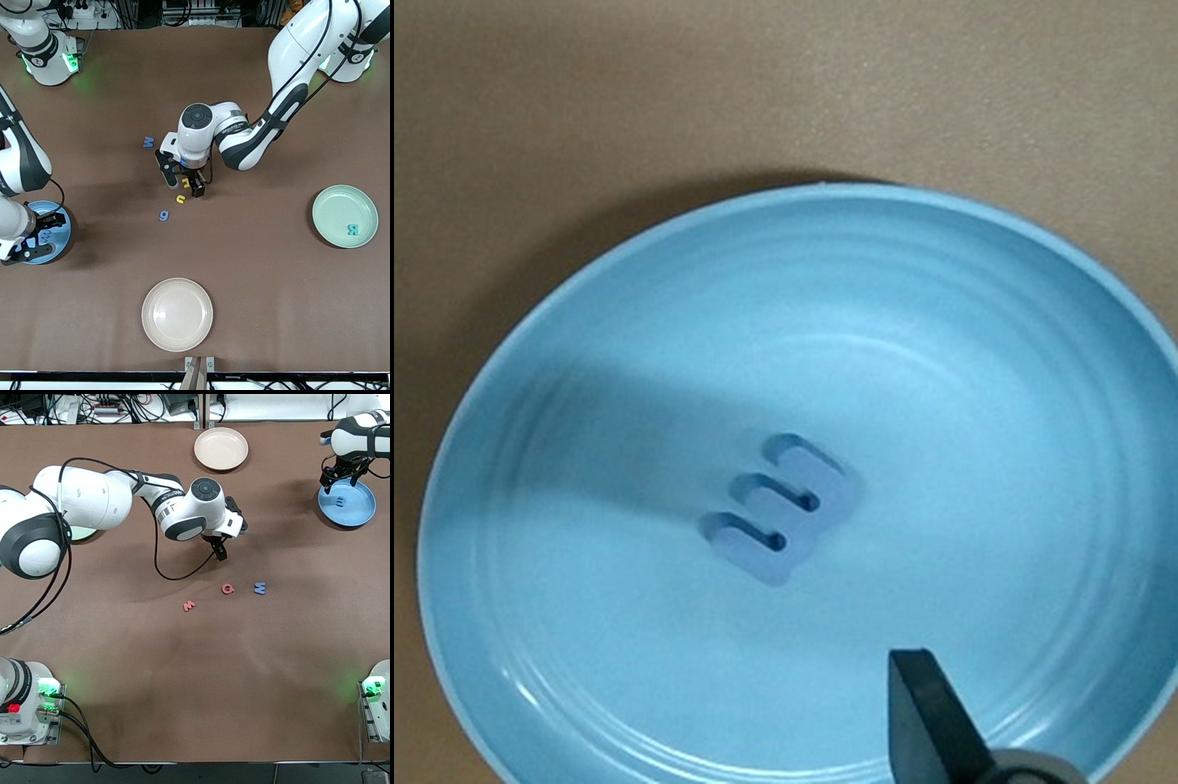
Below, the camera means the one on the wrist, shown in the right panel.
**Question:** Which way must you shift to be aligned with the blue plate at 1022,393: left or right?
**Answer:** Right

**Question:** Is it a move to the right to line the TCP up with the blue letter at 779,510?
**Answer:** Yes

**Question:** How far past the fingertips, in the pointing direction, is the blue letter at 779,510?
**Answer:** 55 millimeters

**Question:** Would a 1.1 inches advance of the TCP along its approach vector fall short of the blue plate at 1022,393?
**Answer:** Yes

